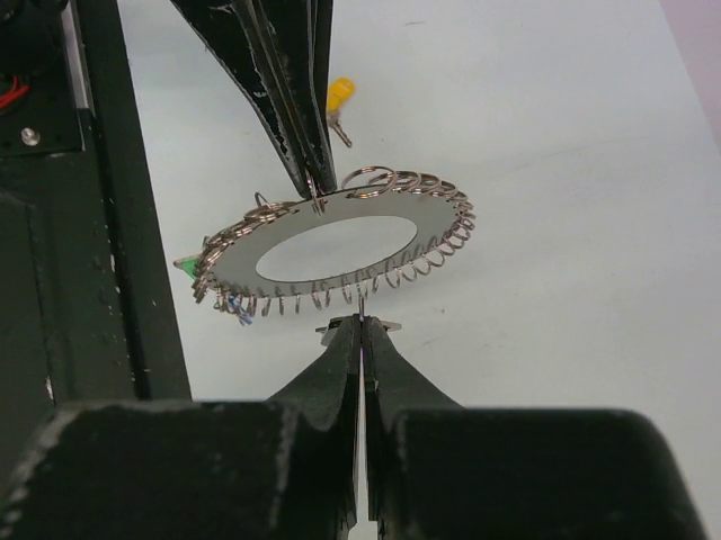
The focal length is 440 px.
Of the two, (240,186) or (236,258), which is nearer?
(236,258)

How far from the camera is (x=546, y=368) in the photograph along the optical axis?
0.46 meters

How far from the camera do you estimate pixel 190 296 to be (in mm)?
395

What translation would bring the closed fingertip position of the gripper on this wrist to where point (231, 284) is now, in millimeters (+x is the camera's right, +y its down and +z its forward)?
(-62, -11, 60)

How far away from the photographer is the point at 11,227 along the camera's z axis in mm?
368

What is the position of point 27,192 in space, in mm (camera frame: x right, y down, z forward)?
(-292, -69, 376)

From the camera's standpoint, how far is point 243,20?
0.384ft

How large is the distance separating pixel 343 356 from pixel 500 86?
0.51m

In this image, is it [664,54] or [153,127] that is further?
[664,54]

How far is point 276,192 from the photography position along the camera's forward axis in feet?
1.41

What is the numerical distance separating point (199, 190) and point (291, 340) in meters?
0.17

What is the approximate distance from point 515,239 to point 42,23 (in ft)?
1.60

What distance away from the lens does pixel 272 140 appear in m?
0.14

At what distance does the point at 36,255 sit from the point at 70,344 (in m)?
0.08

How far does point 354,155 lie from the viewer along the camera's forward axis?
1.499 ft

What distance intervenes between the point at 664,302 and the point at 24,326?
0.65 metres

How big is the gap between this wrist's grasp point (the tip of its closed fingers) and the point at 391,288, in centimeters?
29.0

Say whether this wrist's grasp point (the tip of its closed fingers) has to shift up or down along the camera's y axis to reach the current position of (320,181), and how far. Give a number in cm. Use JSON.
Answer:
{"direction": "up", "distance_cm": 4.9}

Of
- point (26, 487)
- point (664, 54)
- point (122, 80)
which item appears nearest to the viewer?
point (26, 487)

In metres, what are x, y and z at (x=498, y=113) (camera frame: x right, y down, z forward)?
(0.155, -0.186, 0.510)

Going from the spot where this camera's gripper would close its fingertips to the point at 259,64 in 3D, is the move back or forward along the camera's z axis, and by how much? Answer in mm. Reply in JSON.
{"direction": "back", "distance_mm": 24}

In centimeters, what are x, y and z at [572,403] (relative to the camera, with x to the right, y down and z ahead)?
(21.8, 13.7, 45.9)

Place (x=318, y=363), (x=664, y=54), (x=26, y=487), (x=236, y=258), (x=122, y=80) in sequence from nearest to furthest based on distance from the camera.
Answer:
(x=26, y=487), (x=318, y=363), (x=236, y=258), (x=122, y=80), (x=664, y=54)

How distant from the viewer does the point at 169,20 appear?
441mm

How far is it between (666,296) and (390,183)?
1.600 feet

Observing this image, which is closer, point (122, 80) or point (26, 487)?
point (26, 487)

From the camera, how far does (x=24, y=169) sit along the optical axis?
1.245 ft
